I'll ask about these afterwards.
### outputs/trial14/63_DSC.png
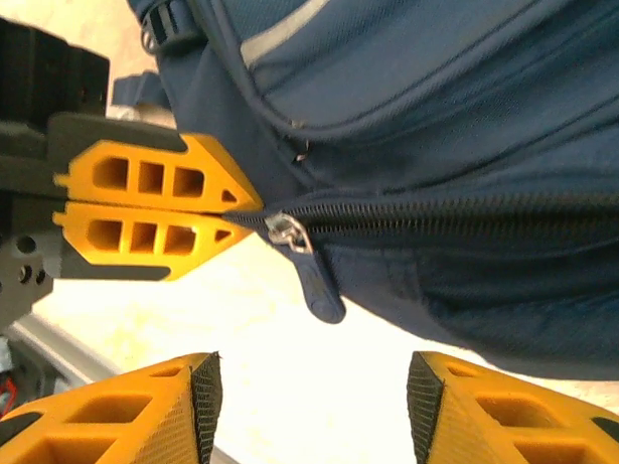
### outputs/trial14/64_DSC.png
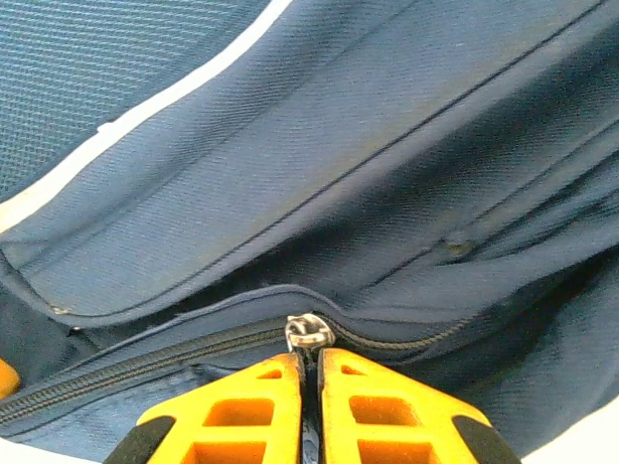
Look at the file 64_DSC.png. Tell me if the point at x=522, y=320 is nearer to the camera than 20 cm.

yes

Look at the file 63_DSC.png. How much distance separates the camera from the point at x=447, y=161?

11.4 cm.

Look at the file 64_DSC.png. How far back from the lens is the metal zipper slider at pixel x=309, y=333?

About 9.3 cm from the camera.

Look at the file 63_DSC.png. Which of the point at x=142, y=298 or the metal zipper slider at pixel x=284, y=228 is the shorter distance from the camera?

That's the metal zipper slider at pixel x=284, y=228.

